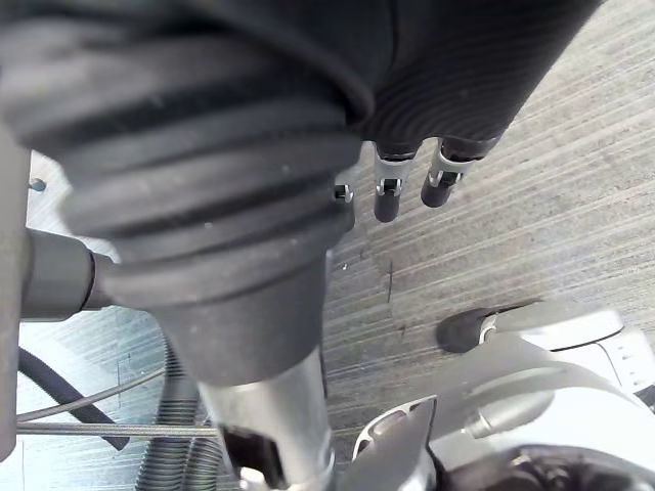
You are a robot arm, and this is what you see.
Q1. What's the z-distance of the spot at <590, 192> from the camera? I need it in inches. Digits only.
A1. 19.4

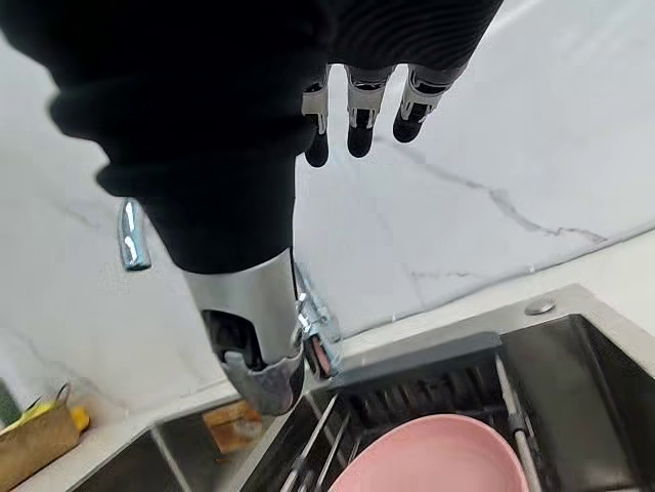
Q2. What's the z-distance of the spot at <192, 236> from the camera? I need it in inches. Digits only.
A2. 2.4

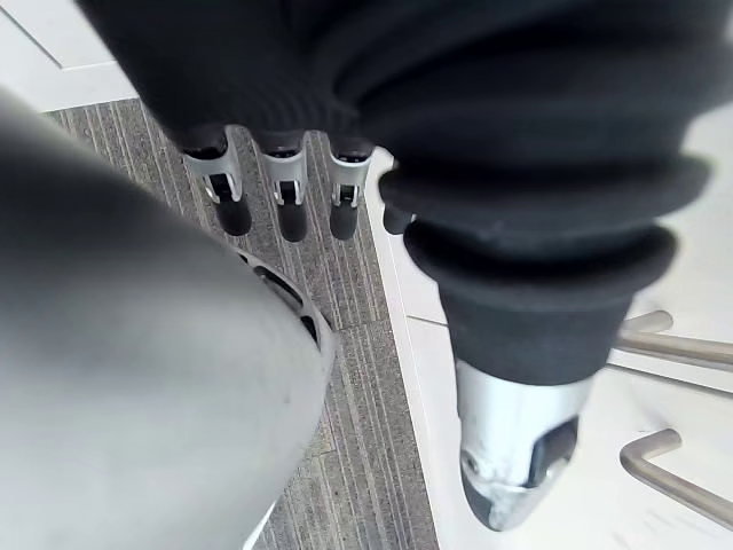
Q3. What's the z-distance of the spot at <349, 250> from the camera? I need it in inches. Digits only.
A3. 25.6

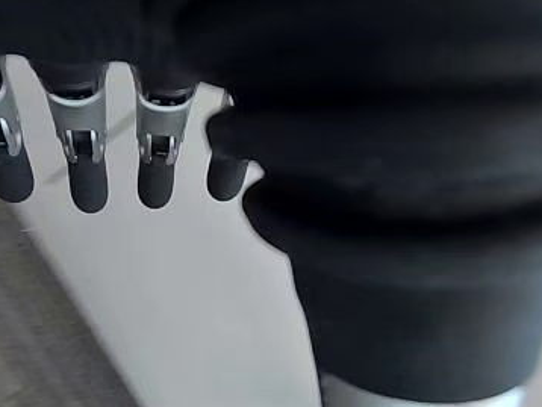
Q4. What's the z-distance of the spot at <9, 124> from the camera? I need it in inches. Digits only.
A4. 5.4

